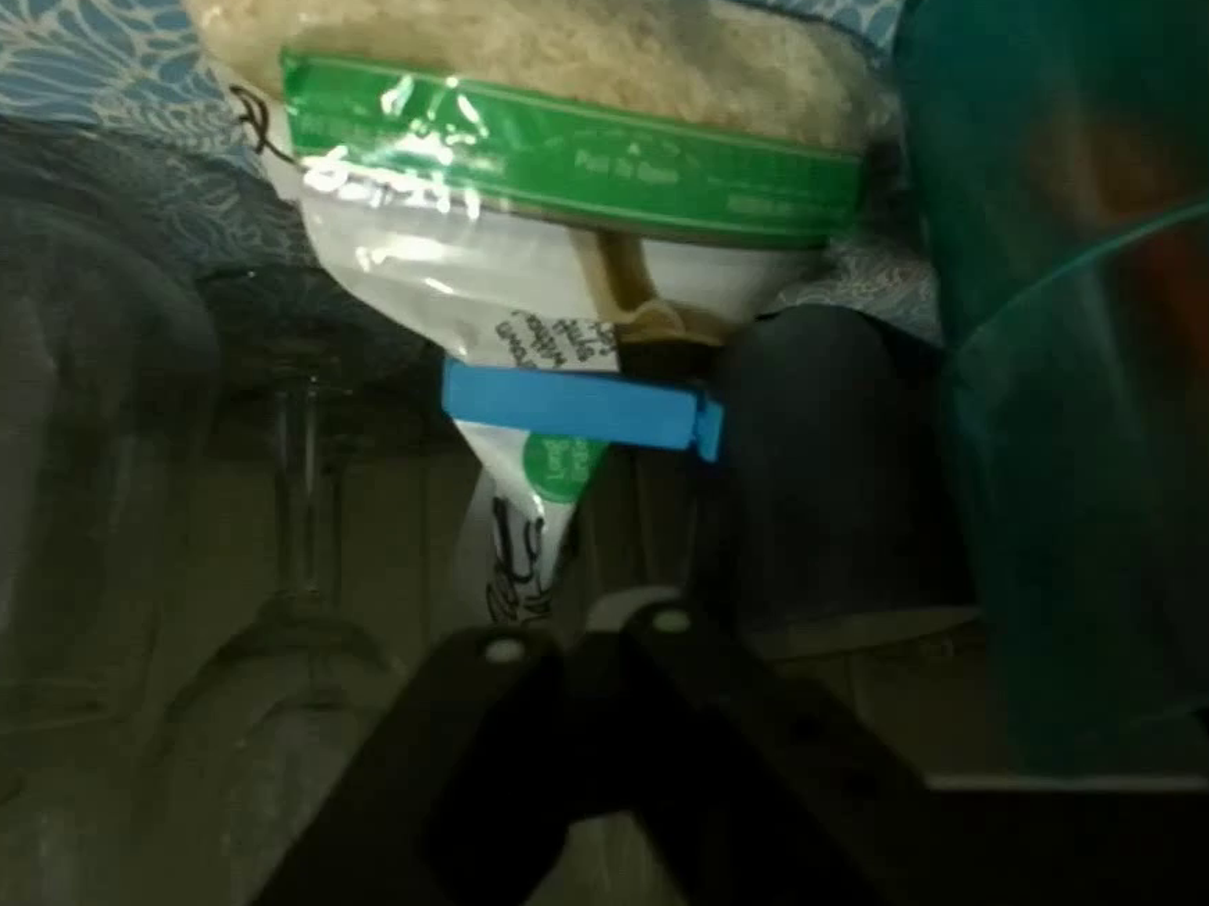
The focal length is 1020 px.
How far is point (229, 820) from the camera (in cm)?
23.0
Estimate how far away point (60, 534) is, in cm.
19.1
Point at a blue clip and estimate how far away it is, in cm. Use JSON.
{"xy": [590, 405], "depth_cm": 20.7}
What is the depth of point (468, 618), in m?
0.243
